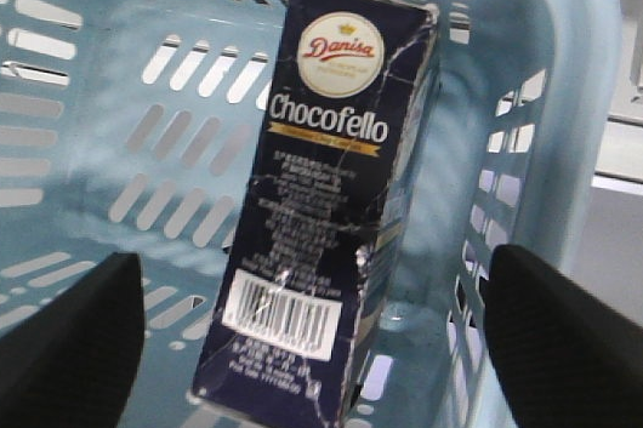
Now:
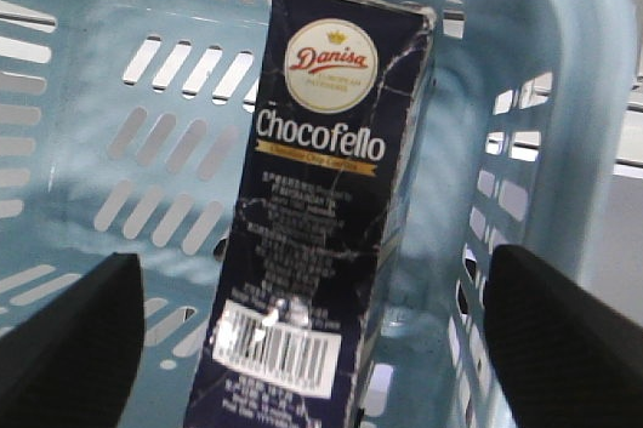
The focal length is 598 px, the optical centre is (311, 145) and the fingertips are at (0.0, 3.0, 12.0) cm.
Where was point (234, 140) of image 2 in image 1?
[246, 137]
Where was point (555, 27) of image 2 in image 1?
[550, 30]
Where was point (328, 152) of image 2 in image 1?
[335, 133]
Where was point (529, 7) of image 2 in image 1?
[528, 12]
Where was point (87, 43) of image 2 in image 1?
[110, 41]
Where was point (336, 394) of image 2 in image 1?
[335, 357]
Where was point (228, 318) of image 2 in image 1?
[238, 285]
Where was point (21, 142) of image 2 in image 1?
[43, 133]
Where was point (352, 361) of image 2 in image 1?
[351, 328]
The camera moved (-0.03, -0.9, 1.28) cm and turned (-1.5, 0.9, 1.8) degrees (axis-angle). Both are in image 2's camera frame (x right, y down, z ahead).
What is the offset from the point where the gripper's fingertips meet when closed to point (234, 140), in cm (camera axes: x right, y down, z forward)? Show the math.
In image 1: (246, 137)
Lens distortion: small
Without the rotation = (246, 137) rotated by (1.5, -0.9, -1.8) degrees = (236, 124)
Parallax in y = 124 - 140 = -16 px
Pixels from centre = 124 - 145 = -21 px
Depth = (focal length * move down - pixels from centre * move ahead) / parallax = (598 * (-0.9) - (-21) * 1.28) / (-16) = (-538.2 - (-26.88)) / (-16) = -511.32 / (-16) = 32.0 cm
Right of the camera = (x - centre x) * depth / focal length = (234 - 311) * 32.0 / 598 = -4.1 cm
Down from the camera = (y - centre y) * depth / focal length = (140 - 145) * 32.0 / 598 = -0.3 cm
From the fingertips = (right, down, depth) - fingertips = (-4.1, -0.3, 32.0) - (0.0, 3.0, 12.0) = (-4.1, -3.3, 20.0) cm
Between the fingers? no
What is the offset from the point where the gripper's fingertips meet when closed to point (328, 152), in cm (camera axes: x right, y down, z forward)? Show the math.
In image 1: (335, 133)
Lens distortion: small
Without the rotation = (335, 133) rotated by (1.5, -0.9, -1.8) degrees = (325, 117)
Parallax in y = 117 - 152 = -35 px
Pixels from centre = 117 - 145 = -28 px
Depth = (focal length * move down - pixels from centre * move ahead) / parallax = (598 * (-0.9) - (-28) * 1.28) / (-35) = (-538.2 - (-35.84)) / (-35) = -502.36 / (-35) = 14.4 cm
Right of the camera = (x - centre x) * depth / focal length = (328 - 311) * 14.4 / 598 = 0.4 cm
Down from the camera = (y - centre y) * depth / focal length = (152 - 145) * 14.4 / 598 = 0.2 cm
From the fingertips = (right, down, depth) - fingertips = (0.4, 0.2, 14.4) - (0.0, 3.0, 12.0) = (0.4, -2.8, 2.4) cm
Between the fingers? no
